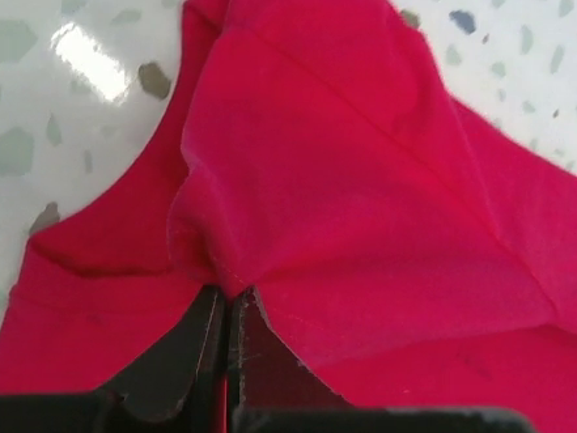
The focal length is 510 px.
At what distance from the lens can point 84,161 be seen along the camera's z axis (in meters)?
0.240

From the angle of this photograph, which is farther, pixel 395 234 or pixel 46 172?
pixel 395 234

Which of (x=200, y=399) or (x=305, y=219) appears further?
(x=305, y=219)

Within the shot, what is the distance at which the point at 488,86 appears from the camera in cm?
31.8

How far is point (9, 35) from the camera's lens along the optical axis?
8.74 inches

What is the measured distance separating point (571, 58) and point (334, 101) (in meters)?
0.181

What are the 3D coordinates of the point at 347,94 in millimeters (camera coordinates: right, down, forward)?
(30, -63, 266)

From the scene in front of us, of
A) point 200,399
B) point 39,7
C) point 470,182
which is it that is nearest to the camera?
point 200,399

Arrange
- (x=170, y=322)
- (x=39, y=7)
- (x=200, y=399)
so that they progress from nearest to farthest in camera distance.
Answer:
(x=200, y=399)
(x=39, y=7)
(x=170, y=322)

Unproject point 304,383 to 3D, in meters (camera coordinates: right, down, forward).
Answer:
(0.002, 0.026, 0.079)

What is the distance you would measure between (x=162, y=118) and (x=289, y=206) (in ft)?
0.254

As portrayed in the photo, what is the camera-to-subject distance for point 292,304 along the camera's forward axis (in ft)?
0.805

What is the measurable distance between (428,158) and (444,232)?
1.62 inches

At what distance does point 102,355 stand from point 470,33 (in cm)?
27.6

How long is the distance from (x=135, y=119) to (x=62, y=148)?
3.7 cm

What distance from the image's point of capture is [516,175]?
0.322 metres

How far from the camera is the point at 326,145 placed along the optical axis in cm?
25.9

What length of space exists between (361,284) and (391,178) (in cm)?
5.8

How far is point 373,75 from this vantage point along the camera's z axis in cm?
27.0

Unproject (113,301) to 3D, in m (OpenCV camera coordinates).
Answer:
(-0.087, 0.042, 0.250)

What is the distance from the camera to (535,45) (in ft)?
1.070

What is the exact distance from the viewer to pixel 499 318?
1.013 ft
